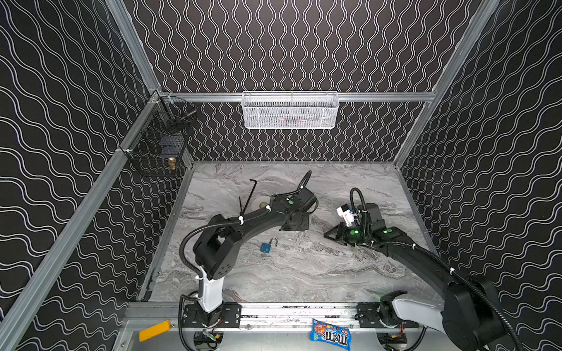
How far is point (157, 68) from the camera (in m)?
0.870
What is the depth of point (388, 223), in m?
0.991
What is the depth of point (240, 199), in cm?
106.4
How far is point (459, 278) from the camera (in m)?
0.449
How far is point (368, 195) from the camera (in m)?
1.088
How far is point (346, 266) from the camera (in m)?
0.870
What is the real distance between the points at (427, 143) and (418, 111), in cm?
15.2
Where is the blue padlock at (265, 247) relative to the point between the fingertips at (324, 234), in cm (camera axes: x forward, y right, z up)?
7.7, -23.1, -7.3
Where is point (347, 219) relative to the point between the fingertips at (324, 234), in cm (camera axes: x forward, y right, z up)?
-5.4, 7.1, 6.3
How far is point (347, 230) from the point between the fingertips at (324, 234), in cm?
11.2
